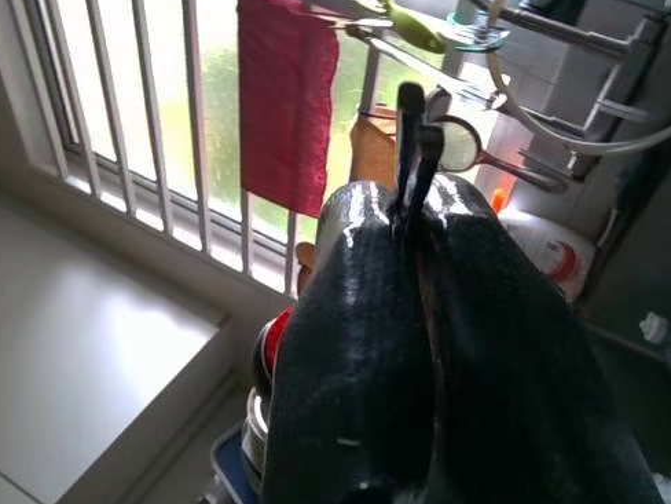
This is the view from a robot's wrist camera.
**Question:** which is nearer, the point at (574, 18) or the point at (547, 252)
**Answer:** The point at (574, 18).

**Question:** How far apart are the point at (547, 252) and the point at (668, 197) in real space, point to point?
**Answer:** About 16.2 cm.

**Question:** Which of the point at (429, 207) and the point at (668, 197) is the camera farther from?
**Answer:** The point at (668, 197).

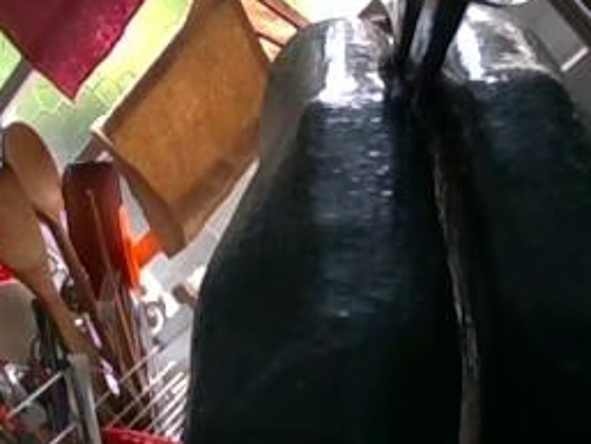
**Question:** which is nearer, the point at (511, 106) or the point at (141, 111)
**Answer:** The point at (511, 106).

**Question:** How far apart are the point at (536, 201) and the point at (146, 102) in real space, point to point?
**Answer:** About 79.7 cm.

**Question:** Which of the point at (58, 348) and the point at (530, 70) is the camera farther from?
**Answer:** The point at (58, 348).

